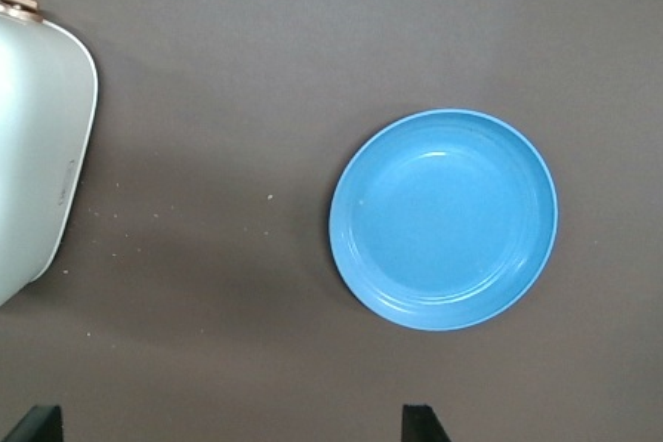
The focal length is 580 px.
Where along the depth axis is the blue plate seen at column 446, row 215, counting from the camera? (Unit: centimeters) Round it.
52 cm
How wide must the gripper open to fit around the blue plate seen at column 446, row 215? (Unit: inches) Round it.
8 in
